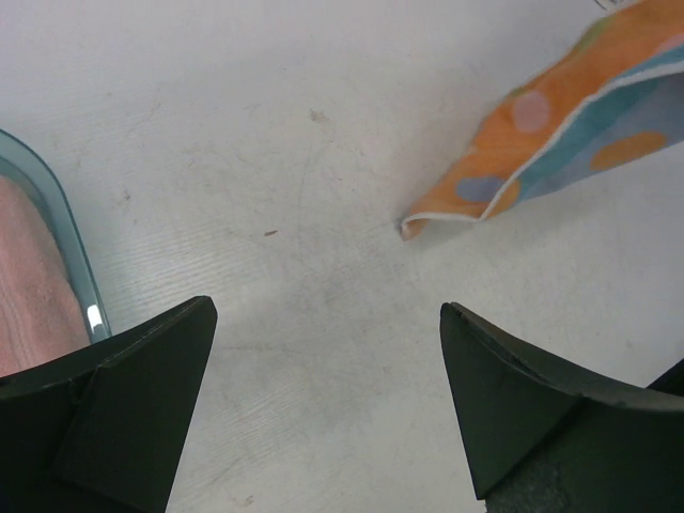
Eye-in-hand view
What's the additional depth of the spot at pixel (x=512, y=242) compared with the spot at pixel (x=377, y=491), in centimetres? 9.4 cm
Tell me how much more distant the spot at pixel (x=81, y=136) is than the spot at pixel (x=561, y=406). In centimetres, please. 27.6 cm
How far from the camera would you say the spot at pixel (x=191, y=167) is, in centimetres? 37.2 cm
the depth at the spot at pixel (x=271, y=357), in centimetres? 37.4 cm
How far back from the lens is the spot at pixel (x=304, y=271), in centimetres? 39.5 cm
